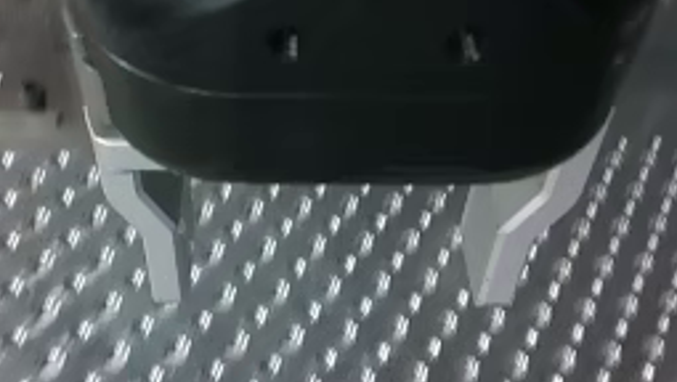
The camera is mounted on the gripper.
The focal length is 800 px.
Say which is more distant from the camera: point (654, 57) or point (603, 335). Point (654, 57).
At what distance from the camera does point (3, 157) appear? 29.8 centimeters.
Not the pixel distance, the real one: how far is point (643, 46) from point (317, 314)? 28.3 centimeters.
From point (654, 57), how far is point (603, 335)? 21.1 centimeters.
